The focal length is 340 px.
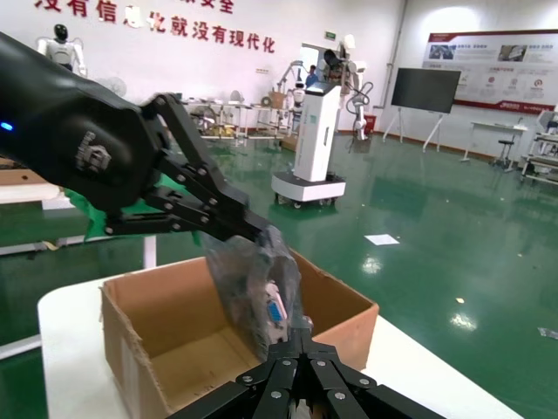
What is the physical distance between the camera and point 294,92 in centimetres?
605.3

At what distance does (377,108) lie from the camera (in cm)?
737.2

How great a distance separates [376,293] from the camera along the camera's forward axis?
208.5 cm

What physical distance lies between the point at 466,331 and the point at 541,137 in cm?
497.9

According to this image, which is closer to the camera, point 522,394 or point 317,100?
point 522,394

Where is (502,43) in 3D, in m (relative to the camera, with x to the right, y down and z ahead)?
(3.736, -2.837, 5.689)

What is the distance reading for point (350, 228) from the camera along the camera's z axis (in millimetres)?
2987

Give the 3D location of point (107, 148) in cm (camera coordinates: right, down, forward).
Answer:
(-11.3, -4.1, 22.2)

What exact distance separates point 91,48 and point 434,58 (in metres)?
5.953

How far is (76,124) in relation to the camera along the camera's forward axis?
0.705ft

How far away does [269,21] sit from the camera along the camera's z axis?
6.113 m

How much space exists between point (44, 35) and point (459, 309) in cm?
596.9

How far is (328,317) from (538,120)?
6.579 meters

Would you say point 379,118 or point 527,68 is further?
point 379,118

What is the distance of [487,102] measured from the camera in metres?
5.971

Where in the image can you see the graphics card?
(275, 312)

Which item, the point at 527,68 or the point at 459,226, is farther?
the point at 527,68

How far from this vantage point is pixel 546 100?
17.661 feet
